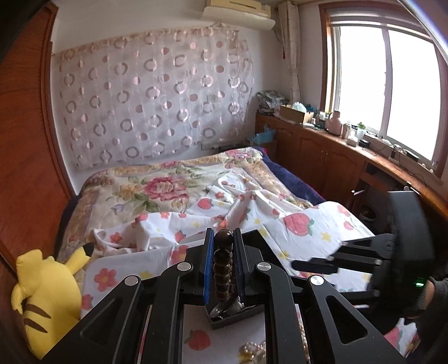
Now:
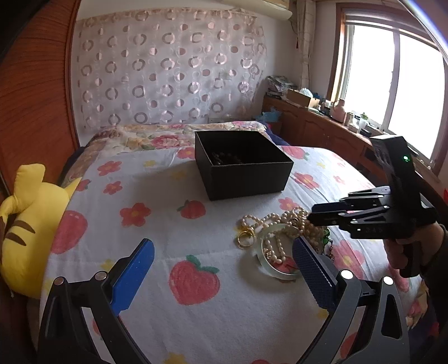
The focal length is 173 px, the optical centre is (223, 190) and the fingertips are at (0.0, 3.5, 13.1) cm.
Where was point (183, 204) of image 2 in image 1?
[189, 335]
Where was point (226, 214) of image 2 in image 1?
[230, 342]
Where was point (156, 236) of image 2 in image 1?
out of view
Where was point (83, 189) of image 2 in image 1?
[88, 307]
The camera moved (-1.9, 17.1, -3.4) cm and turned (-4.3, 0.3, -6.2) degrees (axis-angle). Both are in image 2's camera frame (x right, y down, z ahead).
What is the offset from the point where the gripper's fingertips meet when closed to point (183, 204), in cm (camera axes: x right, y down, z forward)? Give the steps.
Same point in image 1: (189, 335)
Lens distortion: too large to triangulate
Depth by eye ≈ 23.0 cm
Right of the camera ≈ -5.5 cm
Down from the camera ≈ 1.9 cm
From the fingertips = (right, down, depth) - fingertips = (-5.5, 1.9, 23.0) - (0.0, 3.5, 13.1) = (-5.5, -1.6, 9.9) cm
Between the fingers? no
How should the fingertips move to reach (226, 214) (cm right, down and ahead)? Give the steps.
Same point in image 1: (230, 342)
Lens distortion: too large to triangulate
Depth by eye ≈ 22.3 cm
Right of the camera = (x - centre x) · depth / focal length = (226 - 223) · 22.3 / 173 = 0.4 cm
Down from the camera = (y - centre y) · depth / focal length = (214 - 190) · 22.3 / 173 = 3.1 cm
From the fingertips = (right, down, depth) - fingertips = (0.4, 3.1, 22.3) - (0.0, 3.5, 13.1) = (0.4, -0.4, 9.2) cm
Between the fingers? no
